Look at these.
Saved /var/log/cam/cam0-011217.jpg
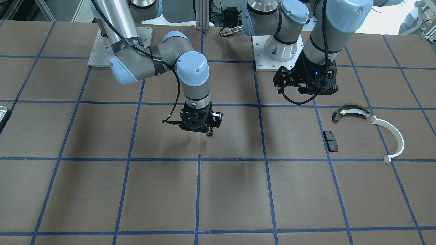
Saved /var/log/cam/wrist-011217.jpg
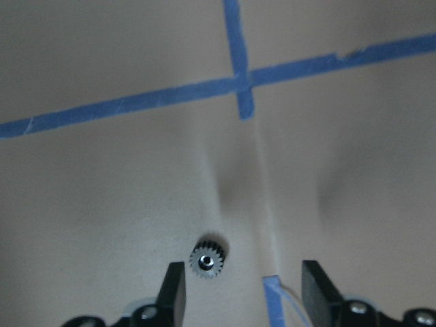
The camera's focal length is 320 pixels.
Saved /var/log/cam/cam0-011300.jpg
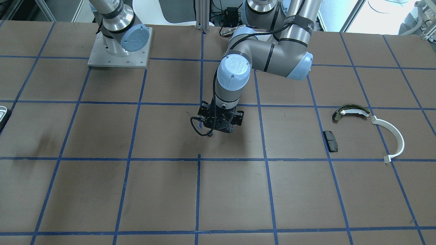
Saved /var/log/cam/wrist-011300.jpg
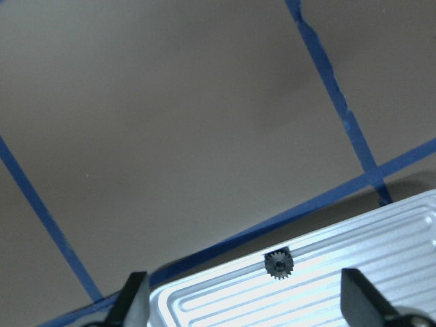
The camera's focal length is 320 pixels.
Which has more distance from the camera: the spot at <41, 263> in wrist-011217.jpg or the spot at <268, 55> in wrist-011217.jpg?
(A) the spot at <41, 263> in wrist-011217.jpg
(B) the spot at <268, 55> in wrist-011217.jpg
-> (A)
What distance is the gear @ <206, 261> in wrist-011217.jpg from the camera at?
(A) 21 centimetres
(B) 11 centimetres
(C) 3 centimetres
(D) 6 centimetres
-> (A)
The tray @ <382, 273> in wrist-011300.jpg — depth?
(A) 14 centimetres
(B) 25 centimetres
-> (B)
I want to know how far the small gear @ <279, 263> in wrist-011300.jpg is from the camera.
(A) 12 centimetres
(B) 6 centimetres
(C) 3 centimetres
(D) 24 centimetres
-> (D)
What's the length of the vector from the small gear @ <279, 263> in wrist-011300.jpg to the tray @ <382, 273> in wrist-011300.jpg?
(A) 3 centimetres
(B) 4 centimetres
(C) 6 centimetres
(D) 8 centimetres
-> (D)
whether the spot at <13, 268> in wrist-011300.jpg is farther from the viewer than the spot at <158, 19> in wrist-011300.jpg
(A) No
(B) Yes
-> (B)
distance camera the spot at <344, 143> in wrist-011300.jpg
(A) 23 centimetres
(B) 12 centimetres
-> (A)
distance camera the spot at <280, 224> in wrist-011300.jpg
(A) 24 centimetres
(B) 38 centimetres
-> (A)
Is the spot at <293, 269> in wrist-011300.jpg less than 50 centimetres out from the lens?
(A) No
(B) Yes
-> (B)
